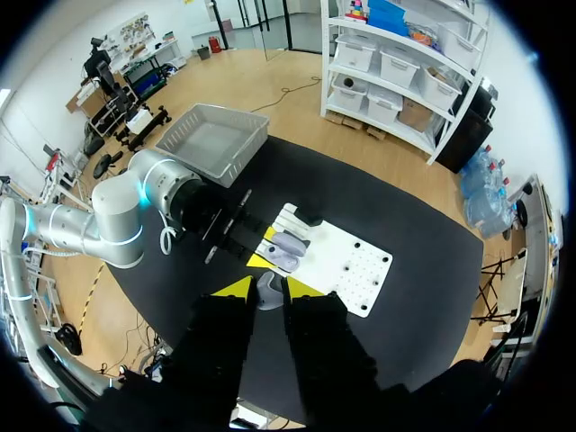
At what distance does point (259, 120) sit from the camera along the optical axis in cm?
53.1

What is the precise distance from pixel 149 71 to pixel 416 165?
14.950ft

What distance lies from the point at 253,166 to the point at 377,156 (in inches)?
52.25

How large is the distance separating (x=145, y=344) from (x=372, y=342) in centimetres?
165.4

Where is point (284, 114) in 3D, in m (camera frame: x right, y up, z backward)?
(0.087, 0.953, -1.739)

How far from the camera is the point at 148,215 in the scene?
19.76 inches

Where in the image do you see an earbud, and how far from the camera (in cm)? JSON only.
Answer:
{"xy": [268, 292], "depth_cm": 9.8}

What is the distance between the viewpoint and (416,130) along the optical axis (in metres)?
1.298

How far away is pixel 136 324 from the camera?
1057 mm

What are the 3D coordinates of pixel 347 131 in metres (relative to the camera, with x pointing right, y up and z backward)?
(0.660, 0.720, -1.564)

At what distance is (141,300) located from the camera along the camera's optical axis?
0.399 m

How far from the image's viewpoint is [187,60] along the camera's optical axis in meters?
3.173

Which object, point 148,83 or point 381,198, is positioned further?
point 148,83

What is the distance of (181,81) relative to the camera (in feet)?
8.397

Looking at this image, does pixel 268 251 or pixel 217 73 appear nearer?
pixel 268 251

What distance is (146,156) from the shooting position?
314 millimetres

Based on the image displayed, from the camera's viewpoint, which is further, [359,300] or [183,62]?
[183,62]

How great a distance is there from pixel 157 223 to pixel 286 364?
51.3 centimetres
